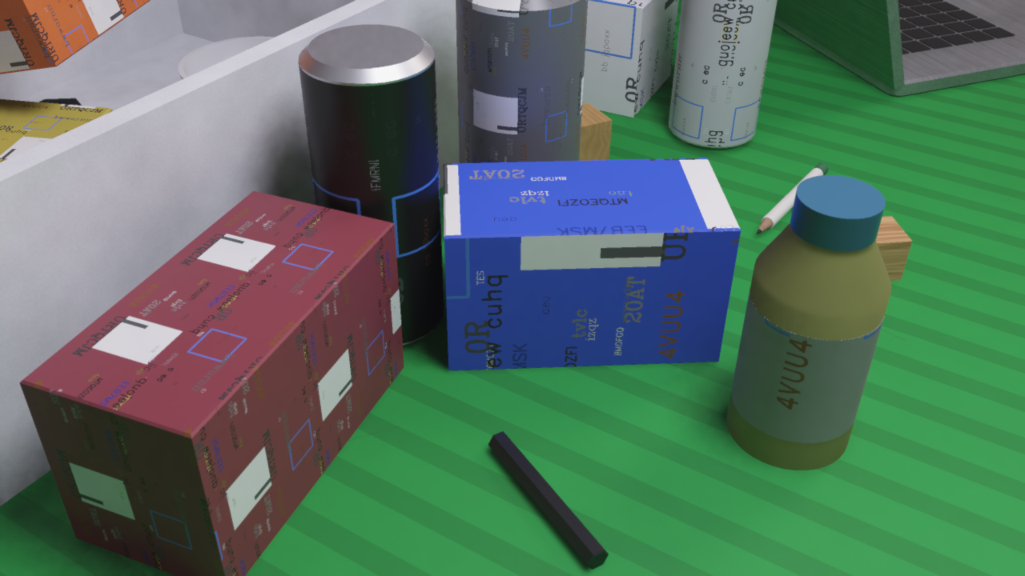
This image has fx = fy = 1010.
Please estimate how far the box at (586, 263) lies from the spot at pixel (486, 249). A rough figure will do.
42 mm
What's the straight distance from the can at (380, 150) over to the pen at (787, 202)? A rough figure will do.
255 mm
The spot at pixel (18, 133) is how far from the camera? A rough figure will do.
442 mm
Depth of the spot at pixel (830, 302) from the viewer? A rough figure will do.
349 mm
